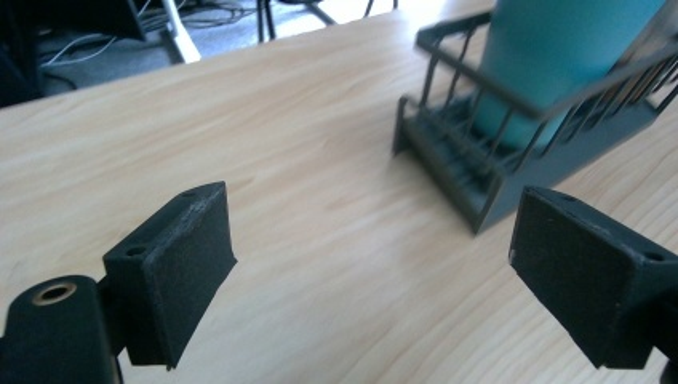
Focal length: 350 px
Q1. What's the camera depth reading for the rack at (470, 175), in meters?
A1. 0.240 metres

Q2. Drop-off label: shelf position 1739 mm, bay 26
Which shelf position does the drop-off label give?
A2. The label gives a shelf position of 1739 mm.

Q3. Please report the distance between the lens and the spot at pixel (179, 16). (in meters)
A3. 1.774 metres

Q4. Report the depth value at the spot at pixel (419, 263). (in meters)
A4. 0.222 metres

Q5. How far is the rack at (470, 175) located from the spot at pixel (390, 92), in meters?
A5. 0.141 metres

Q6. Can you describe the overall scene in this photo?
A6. A light wood-grain tabletop fills most of the view, with two dark gripper fingers reaching in from the left and right edges. At the upper right, a dark slatted rack holds a teal, rounded object. Beyond the table, cables and some thin legs are visible on the floor.

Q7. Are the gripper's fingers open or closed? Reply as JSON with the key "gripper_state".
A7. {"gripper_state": "open"}

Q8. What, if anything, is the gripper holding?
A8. Nothing

